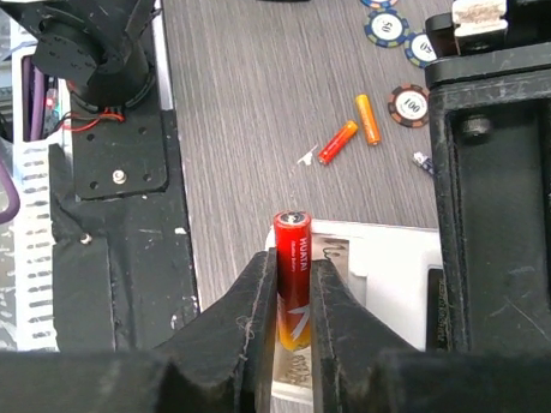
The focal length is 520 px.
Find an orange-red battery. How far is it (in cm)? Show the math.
Position in the image: (291, 223)
Opposite edges: (292, 211), (292, 349)
Apparent size = 349 − 211 = 138 px
Physical size ≈ 3.8 cm
Distance from the camera = focal length × physical size ÷ apparent size = 520 × 3.8 ÷ 138 = 14.3 cm
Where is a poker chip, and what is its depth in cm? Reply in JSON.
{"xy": [407, 100], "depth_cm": 44.0}
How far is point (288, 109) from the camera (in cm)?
43.3
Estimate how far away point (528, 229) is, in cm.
11.3
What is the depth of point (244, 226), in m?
0.40
